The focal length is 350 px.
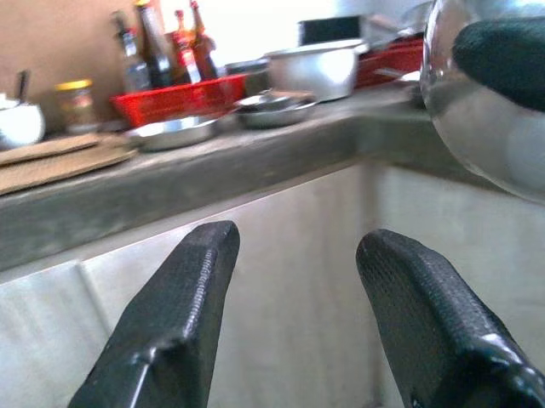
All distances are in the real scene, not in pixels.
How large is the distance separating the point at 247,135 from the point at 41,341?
0.40 meters

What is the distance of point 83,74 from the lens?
0.84 m

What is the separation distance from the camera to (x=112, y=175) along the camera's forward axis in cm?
44.0

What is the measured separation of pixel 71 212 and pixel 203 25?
567 mm

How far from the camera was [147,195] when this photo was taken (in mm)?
457

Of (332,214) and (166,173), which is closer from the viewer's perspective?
(166,173)

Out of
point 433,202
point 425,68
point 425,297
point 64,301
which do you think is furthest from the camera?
point 433,202

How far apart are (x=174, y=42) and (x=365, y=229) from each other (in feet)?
1.93

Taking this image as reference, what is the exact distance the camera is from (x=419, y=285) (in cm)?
6.9

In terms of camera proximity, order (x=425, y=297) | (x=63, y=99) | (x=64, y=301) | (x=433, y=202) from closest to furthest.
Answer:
(x=425, y=297), (x=64, y=301), (x=433, y=202), (x=63, y=99)

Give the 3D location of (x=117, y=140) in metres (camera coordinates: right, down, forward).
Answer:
(-0.294, -0.113, 0.645)

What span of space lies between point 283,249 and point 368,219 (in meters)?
0.19

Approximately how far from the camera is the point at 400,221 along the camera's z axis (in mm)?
625

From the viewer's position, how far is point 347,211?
639mm

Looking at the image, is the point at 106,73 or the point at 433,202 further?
the point at 106,73

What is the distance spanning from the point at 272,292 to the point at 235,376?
170 millimetres

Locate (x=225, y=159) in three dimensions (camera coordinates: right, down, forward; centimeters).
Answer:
(-7.1, -6.0, 49.5)

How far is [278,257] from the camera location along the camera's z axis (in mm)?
592

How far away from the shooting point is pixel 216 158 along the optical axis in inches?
19.23

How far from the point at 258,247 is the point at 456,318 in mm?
513

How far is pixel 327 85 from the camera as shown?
769mm

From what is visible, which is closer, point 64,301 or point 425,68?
point 425,68

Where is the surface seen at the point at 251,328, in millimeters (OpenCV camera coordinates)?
(-41, 223, 607)
